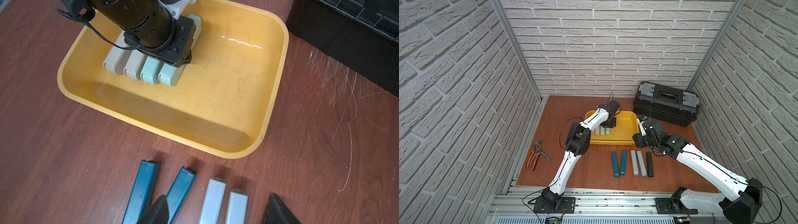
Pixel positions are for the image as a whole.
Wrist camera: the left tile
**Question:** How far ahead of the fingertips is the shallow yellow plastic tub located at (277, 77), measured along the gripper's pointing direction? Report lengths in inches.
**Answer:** approximately 7.1 inches

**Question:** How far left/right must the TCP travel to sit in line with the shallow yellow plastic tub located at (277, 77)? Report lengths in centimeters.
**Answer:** right by 8.5 centimeters

